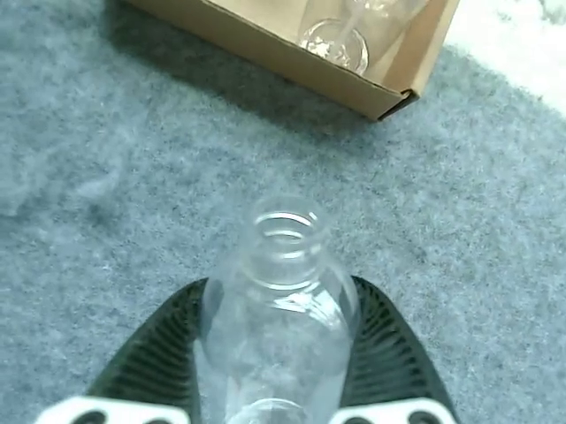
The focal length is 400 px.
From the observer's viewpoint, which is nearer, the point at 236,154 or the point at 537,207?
the point at 236,154

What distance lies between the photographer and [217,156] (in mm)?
195

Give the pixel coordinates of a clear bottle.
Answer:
(279,266)

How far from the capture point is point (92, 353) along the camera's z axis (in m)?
0.180

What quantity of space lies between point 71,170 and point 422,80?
0.162 m

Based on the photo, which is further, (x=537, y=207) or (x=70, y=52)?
(x=537, y=207)

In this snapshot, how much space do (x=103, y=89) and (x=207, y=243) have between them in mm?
88

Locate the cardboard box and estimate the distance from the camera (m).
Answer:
(354, 83), 0.178 m

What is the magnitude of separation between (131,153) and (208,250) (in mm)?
58

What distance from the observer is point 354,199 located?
204mm

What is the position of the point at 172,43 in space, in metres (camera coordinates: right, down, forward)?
(-0.059, -0.083, 0.196)

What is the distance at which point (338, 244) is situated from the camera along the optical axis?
20.1 centimetres

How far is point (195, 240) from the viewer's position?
19.1 cm

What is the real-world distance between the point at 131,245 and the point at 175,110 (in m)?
0.067

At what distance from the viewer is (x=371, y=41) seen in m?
0.210

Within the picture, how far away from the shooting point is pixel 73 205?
183 mm

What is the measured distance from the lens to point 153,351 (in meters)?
0.089

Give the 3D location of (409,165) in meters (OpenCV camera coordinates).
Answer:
(0.062, -0.025, 0.210)

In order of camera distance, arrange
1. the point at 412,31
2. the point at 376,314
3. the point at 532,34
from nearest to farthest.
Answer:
the point at 376,314
the point at 412,31
the point at 532,34
